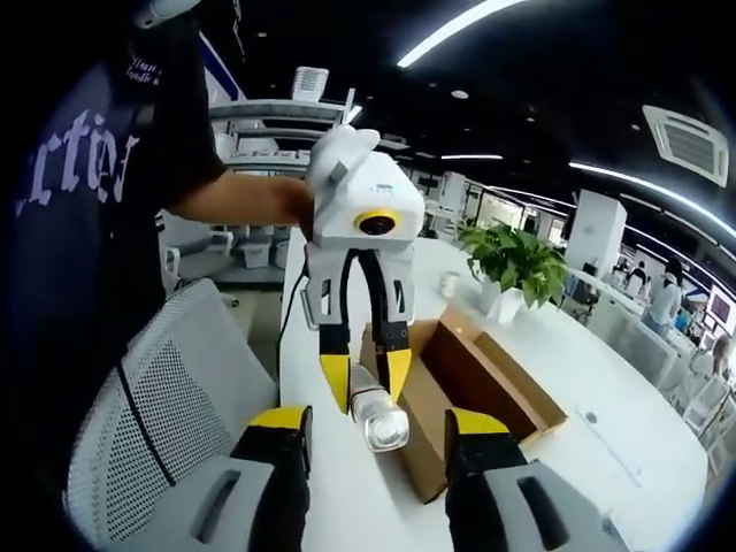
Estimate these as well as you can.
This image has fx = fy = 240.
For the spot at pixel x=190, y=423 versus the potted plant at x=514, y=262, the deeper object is the potted plant at x=514, y=262.
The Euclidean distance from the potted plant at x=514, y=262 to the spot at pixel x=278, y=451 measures 69.8cm.
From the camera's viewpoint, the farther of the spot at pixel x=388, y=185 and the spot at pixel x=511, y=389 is the spot at pixel x=511, y=389.
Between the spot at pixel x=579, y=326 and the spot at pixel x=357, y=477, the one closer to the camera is the spot at pixel x=357, y=477.
